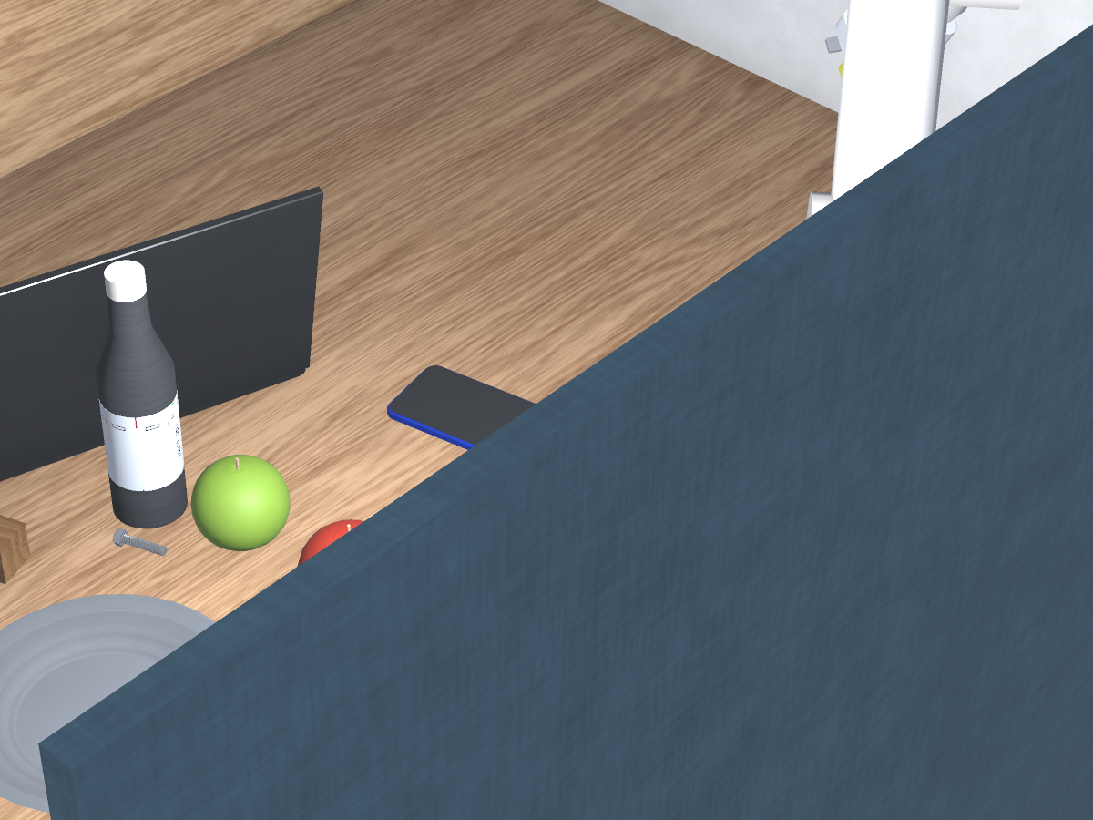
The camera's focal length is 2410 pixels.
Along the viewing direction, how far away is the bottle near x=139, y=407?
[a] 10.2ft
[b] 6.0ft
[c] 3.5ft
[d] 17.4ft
[b]
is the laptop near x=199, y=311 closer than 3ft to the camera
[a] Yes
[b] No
[b]
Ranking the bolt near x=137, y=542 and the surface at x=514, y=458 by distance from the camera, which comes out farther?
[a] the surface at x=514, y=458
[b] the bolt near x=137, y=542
[b]
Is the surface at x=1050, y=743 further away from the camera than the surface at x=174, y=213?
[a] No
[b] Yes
[a]
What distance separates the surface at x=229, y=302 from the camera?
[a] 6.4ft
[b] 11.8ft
[a]
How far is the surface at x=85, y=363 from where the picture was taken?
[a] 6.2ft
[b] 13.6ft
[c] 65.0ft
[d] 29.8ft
[a]
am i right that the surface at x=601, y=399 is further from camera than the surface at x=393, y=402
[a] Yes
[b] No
[b]
